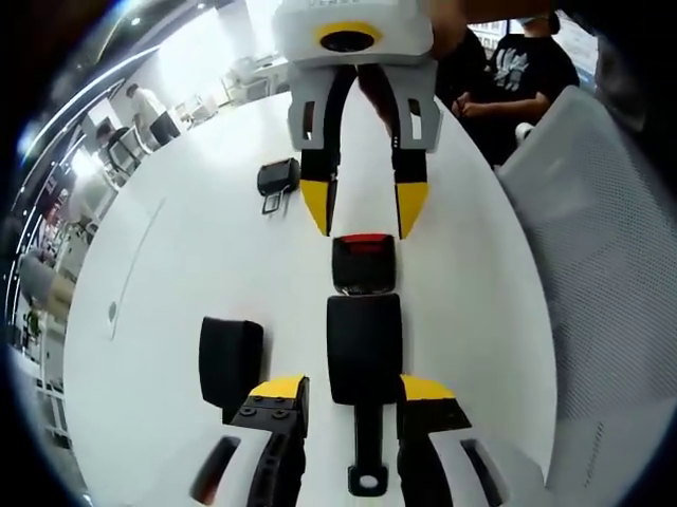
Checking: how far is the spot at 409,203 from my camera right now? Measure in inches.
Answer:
It's roughly 6in from the lens.
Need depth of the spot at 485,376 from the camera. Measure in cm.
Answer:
It's about 13cm away.
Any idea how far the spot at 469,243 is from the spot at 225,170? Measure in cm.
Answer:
Close to 35cm.
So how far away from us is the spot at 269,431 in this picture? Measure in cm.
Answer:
Its depth is about 5cm.
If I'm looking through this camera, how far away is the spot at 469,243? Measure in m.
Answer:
Roughly 0.19m from the viewpoint.
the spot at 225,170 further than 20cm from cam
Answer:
Yep
